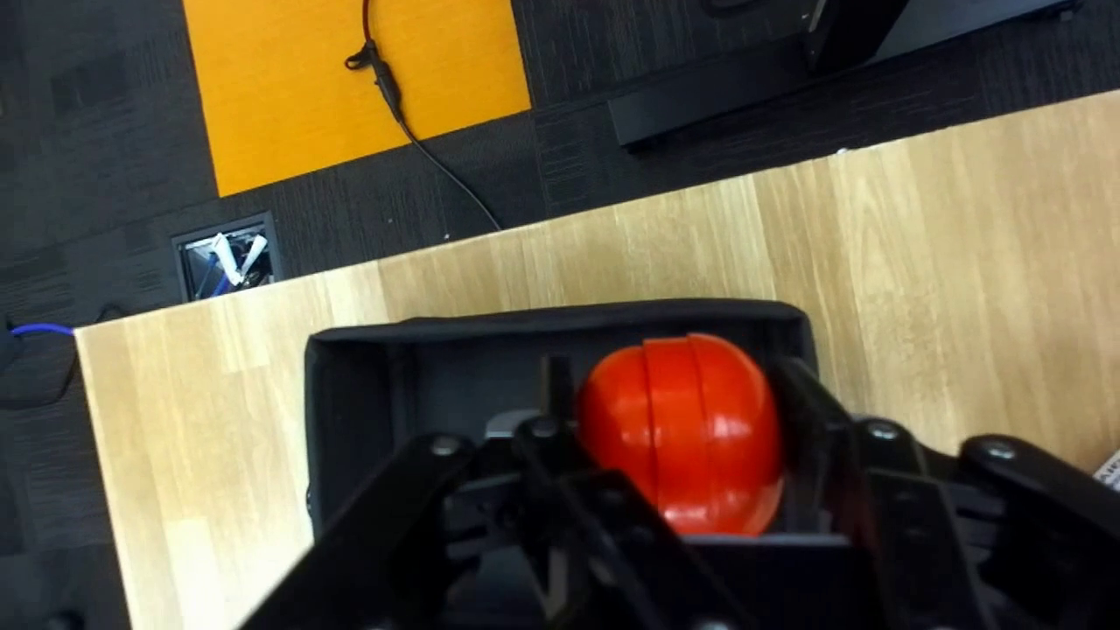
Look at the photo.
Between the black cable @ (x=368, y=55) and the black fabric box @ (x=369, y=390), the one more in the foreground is the black fabric box.
